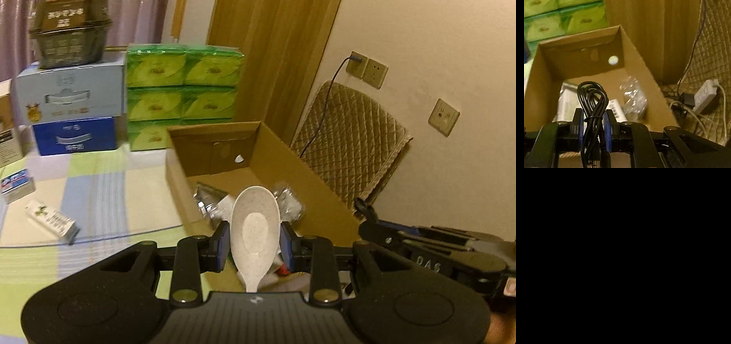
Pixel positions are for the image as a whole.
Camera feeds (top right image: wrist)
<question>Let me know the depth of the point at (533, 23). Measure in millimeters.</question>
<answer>About 547 millimeters.</answer>
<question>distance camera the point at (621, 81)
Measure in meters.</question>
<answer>About 0.539 meters.</answer>
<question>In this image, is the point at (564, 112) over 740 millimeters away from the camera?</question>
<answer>Nope.</answer>
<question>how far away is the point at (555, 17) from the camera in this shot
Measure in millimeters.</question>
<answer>About 550 millimeters.</answer>
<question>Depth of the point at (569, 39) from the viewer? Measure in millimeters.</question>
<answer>About 479 millimeters.</answer>
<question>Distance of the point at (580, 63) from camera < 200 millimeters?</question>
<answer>Nope.</answer>
